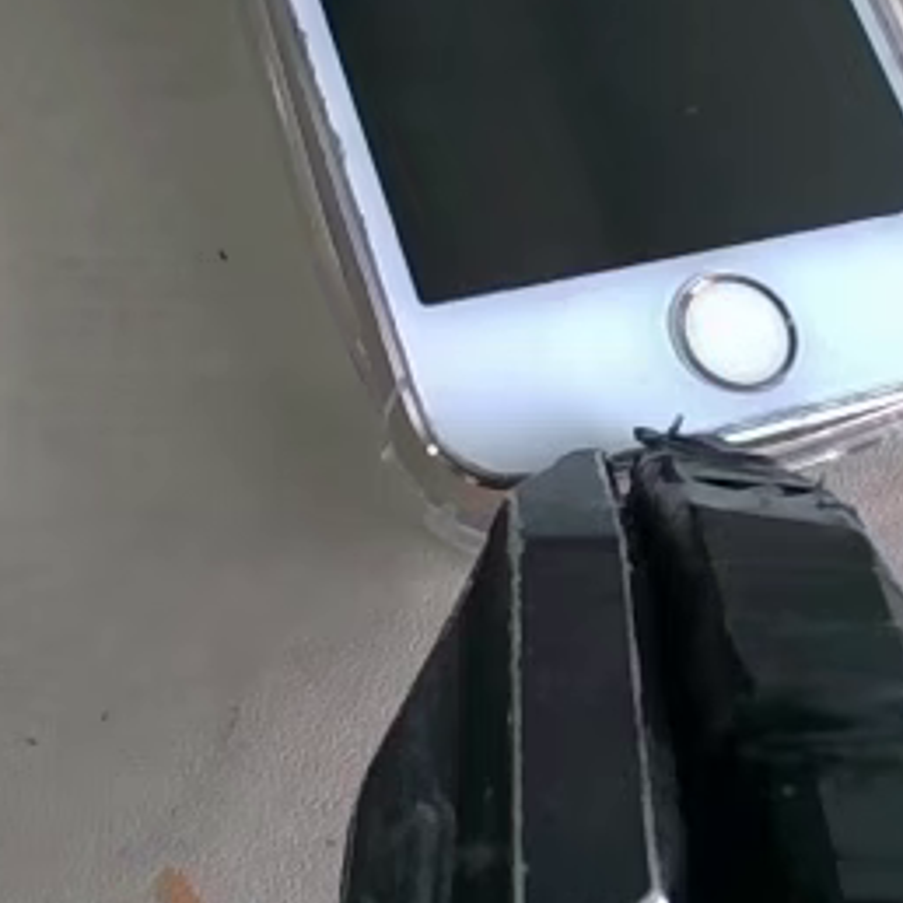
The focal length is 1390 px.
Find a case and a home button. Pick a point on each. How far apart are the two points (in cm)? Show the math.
Case: at (813, 435), depth ≈ 11.3 cm
Home button: at (729, 323), depth ≈ 11.3 cm
Gap across the image ≈ 1.1 cm
Depth gap = 11.3 - 11.3 = 0.0 cm
Straight-line distance = √(gap across the image² + depth gap²) = √(1.1² + 0.0²) = 1.1 cm
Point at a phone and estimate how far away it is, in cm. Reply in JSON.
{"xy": [761, 243], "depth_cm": 11.6}
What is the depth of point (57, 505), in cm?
11.6
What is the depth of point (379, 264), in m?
0.110
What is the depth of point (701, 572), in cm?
7.3
